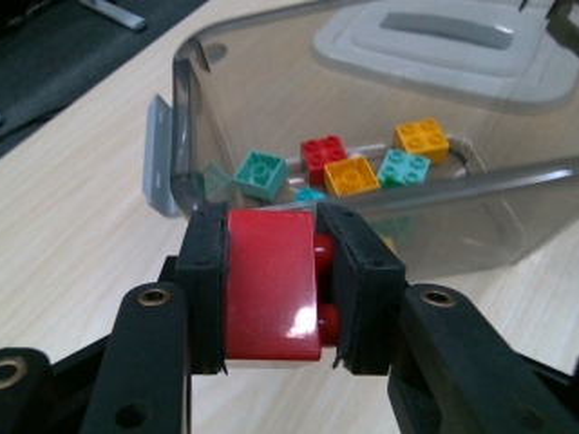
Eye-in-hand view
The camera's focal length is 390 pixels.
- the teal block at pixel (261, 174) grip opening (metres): 0.037
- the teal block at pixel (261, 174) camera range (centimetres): 31.6
